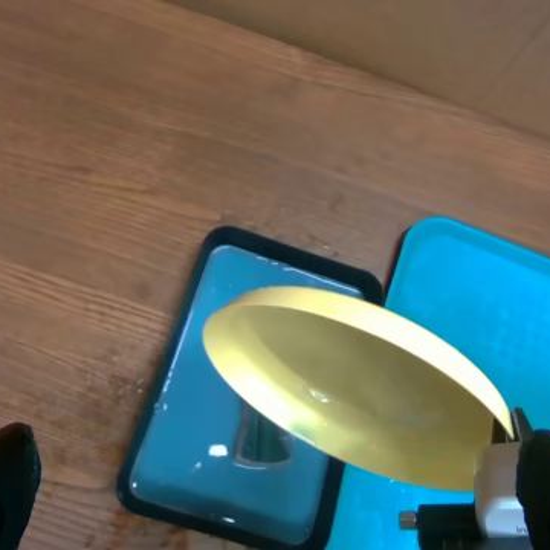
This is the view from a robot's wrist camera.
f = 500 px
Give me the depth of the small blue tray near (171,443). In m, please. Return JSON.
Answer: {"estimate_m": 0.454}
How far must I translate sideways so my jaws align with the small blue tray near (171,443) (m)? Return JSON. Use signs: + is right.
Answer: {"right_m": -0.099}
